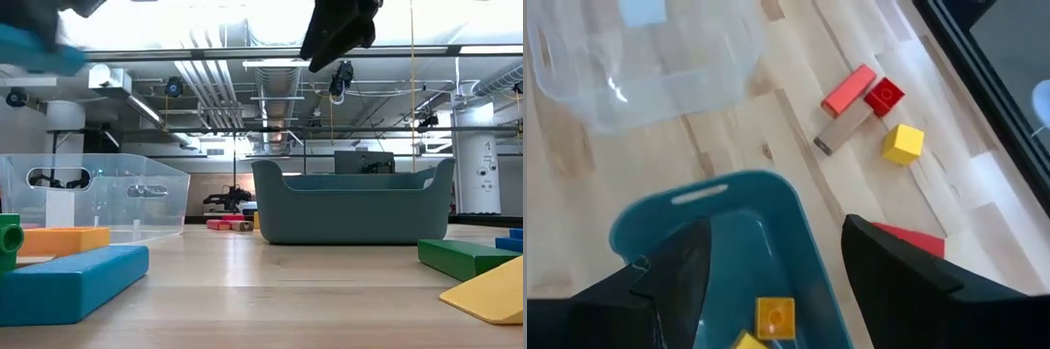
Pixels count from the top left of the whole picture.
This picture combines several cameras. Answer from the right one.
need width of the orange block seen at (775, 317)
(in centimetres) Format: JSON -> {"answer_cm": 3.3}
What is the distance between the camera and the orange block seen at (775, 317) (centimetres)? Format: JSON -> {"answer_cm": 27.5}
